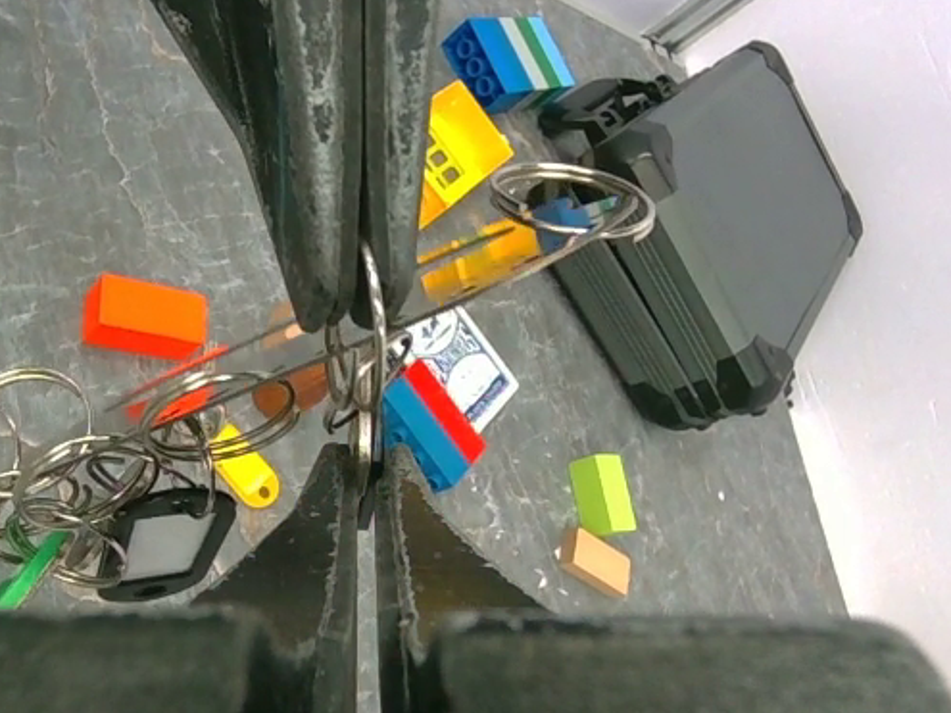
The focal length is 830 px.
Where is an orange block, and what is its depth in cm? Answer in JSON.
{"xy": [141, 316], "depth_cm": 37.5}
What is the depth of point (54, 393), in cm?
36.3
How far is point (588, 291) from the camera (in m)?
0.58
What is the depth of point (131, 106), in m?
0.44
